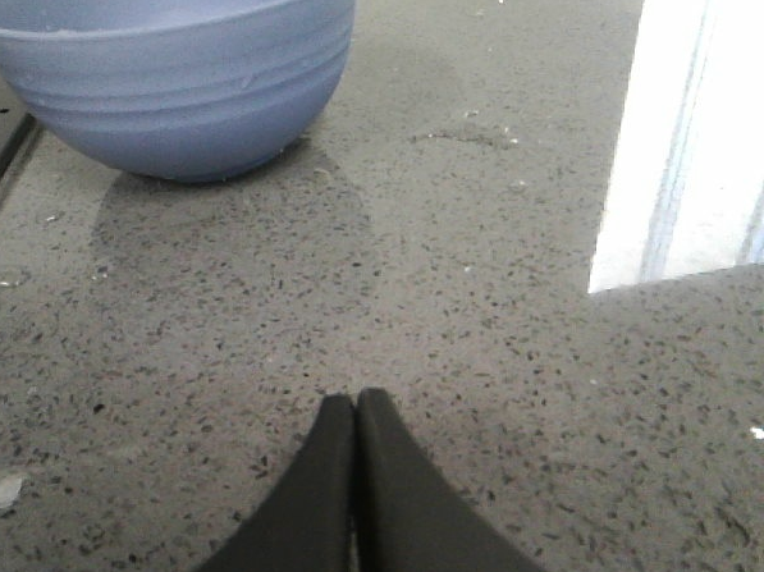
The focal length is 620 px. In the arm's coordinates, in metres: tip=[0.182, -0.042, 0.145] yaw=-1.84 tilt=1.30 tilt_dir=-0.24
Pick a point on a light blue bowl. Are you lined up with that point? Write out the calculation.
Light blue bowl: at (174, 65)
Spot straight below the gripper: (377, 531)
Gap right in the image ~ -0.053 m
Gap up in the image ~ 0.122 m
Image right, in the arm's axes = (cos(yaw), sin(yaw)) = (cos(-1.84), sin(-1.84)) = (-0.266, -0.964)
Image up, in the arm's axes = (-sin(yaw), cos(yaw)) = (0.964, -0.266)
Move = gap right * image right + gap up * image up = -0.053 * (-0.266, -0.964) + 0.122 * (0.964, -0.266) = (0.132, 0.019) m
Target = tip + move = (0.182, -0.042) + (0.132, 0.019) = (0.314, -0.023) m
Length of the move = sqrt(0.132**2 + 0.019**2) = 0.133 m
Lined up (within 0.02 m)? 0.133 >= 0.02, so no
